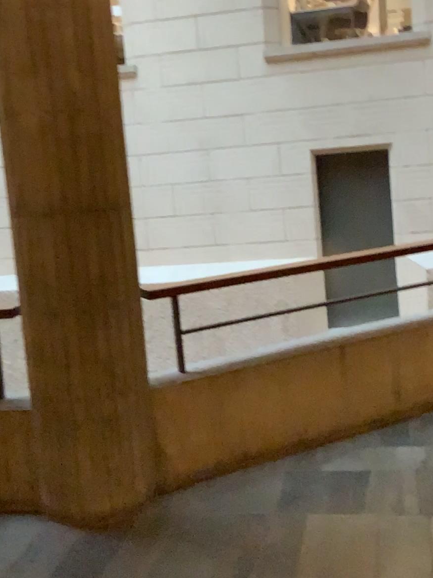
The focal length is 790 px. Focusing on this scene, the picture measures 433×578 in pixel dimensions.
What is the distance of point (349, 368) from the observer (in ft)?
14.3

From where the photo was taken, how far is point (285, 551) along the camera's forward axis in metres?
3.15

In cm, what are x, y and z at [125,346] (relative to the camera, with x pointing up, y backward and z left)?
(-26, -357, 41)

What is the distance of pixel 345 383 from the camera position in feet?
14.3

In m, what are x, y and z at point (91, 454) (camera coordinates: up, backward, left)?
(-0.73, -3.54, 0.55)

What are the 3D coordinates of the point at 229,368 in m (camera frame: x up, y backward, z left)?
(-0.40, -3.99, -0.07)

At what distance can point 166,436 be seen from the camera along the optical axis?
12.6 feet

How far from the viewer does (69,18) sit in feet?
10.6

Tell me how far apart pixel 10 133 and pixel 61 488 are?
1.57m

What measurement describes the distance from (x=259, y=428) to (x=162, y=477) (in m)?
0.58

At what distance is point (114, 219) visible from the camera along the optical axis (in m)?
3.48

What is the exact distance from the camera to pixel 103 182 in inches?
135

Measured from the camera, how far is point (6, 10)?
10.6 feet

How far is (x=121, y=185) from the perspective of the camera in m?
3.52

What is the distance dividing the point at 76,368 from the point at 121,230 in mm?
633
